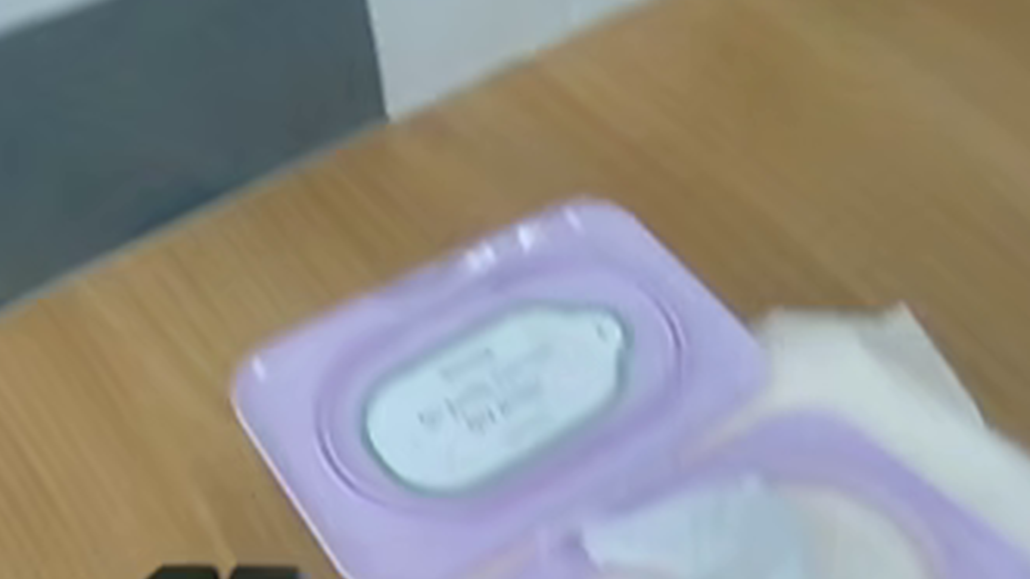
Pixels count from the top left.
- Length of the lid near 443,415 (longest side)? Tell me briefly.
- Around 104 mm, longest side.
- What distance is the lid near 443,415 from the camera at? Answer in a sentence.
- It's about 269 mm away.
